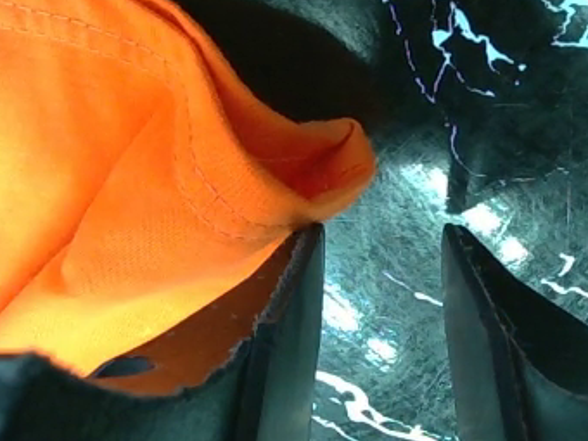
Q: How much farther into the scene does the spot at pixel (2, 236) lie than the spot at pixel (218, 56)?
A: 4.6 cm
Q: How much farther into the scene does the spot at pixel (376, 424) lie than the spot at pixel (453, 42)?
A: 6.8 cm
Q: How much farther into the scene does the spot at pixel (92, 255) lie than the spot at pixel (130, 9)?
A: 2.4 cm
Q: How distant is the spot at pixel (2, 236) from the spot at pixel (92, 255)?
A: 3.5 cm
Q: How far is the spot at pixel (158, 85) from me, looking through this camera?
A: 15.2 cm
